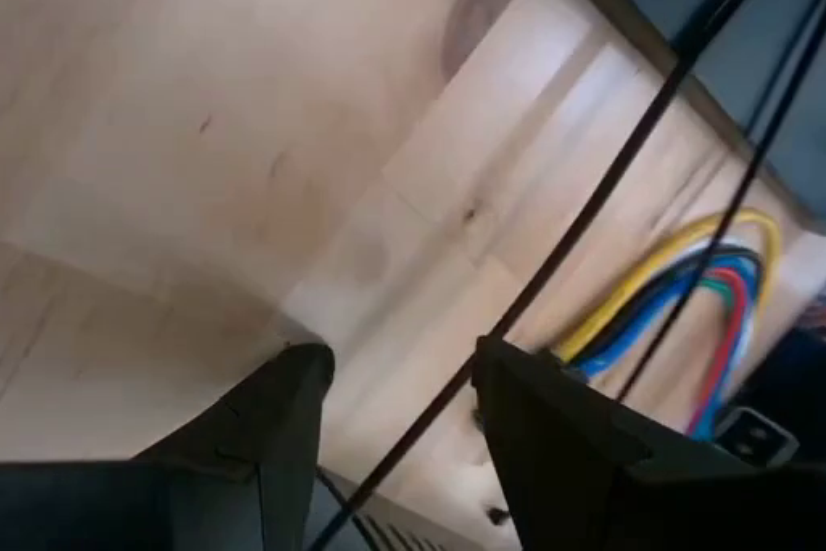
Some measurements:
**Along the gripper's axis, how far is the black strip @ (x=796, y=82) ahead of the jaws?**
about 0.078 m

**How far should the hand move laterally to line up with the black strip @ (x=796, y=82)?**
right: 0.129 m

